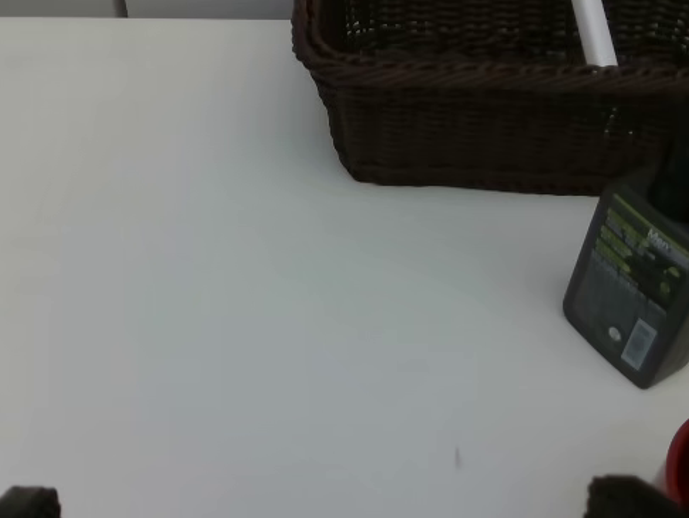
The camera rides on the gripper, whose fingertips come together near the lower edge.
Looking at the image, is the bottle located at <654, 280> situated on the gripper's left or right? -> right
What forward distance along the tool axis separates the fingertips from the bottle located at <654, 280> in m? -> 0.277
